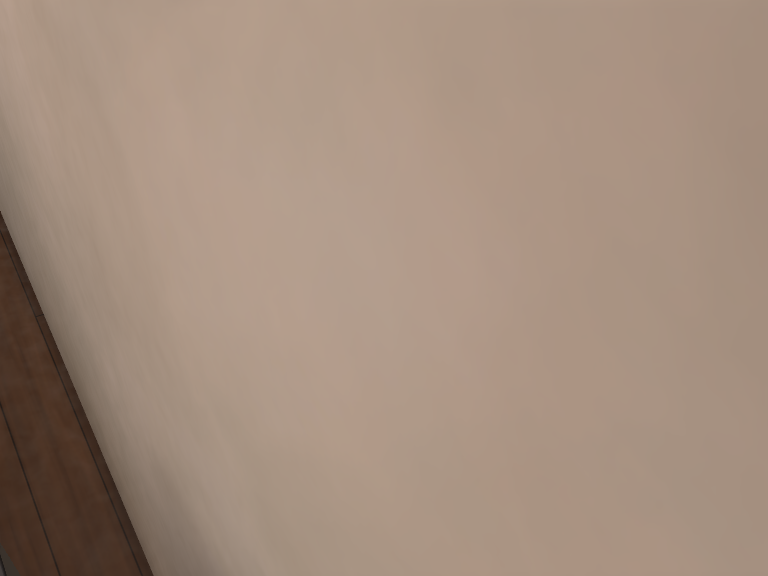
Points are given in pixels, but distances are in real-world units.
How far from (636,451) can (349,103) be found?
130 millimetres

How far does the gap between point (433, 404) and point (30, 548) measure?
1.470 m

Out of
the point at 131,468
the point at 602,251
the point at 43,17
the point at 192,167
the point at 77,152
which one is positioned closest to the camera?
the point at 602,251

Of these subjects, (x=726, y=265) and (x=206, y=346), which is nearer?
(x=726, y=265)

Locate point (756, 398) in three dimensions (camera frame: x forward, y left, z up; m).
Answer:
(0.122, -0.070, -0.021)

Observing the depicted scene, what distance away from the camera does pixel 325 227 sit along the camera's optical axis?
0.800ft

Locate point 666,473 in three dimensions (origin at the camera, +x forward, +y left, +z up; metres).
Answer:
(0.145, -0.063, -0.041)

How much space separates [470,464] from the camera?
0.211 m

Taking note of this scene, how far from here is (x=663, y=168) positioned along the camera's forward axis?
0.403 feet

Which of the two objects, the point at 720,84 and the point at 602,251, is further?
the point at 602,251

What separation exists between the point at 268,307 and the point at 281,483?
0.432ft

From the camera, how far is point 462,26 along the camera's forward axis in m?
0.154

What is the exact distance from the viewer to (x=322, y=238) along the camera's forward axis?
0.816 ft

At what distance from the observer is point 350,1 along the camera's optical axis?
0.188 meters

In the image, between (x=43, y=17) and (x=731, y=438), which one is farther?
(x=43, y=17)

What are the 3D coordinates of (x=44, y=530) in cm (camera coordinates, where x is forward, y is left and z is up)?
(139.5, 73.0, -52.2)

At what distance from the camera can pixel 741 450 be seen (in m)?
0.127

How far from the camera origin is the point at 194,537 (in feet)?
2.449

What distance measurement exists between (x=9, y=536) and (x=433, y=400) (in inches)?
58.77

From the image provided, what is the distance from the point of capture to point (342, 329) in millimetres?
259

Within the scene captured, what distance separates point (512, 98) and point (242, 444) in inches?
13.87

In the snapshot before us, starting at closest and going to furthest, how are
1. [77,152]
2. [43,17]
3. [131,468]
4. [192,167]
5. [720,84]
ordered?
[720,84] < [192,167] < [43,17] < [77,152] < [131,468]
